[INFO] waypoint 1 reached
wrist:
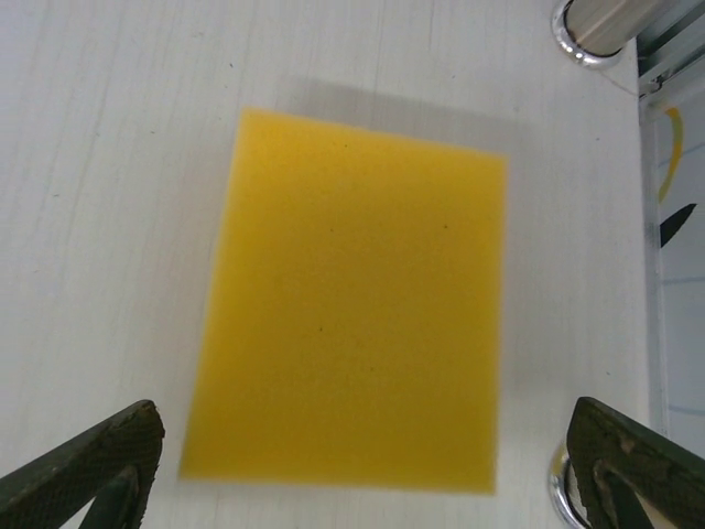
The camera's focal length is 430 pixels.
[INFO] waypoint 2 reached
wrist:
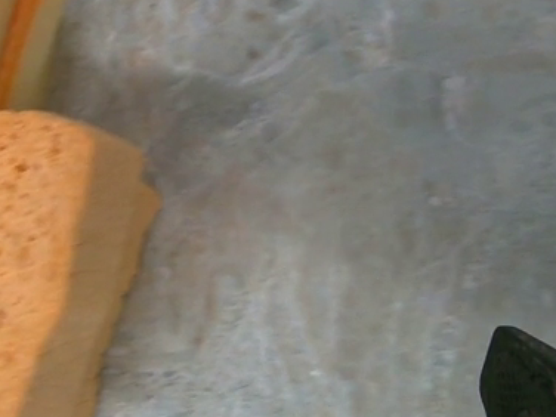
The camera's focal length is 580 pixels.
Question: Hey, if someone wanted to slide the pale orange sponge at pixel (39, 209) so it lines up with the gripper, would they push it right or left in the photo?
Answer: right

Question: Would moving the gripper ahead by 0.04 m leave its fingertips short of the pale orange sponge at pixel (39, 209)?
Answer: Yes

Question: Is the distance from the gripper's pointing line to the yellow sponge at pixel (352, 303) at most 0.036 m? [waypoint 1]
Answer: Yes

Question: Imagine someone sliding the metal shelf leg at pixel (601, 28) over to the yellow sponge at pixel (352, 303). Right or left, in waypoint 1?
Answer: left

